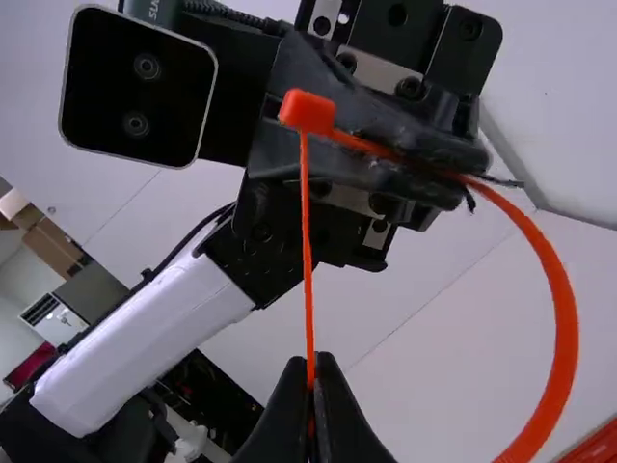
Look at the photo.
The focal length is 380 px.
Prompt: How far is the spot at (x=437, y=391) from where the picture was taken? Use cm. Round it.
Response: about 67 centimetres

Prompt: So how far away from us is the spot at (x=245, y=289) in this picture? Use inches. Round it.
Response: about 9 inches

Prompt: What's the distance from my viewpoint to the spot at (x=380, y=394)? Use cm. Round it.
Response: about 76 centimetres

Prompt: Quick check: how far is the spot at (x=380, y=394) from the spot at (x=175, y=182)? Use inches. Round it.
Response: about 23 inches

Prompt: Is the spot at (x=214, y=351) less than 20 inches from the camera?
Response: no

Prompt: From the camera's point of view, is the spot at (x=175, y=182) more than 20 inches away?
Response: yes

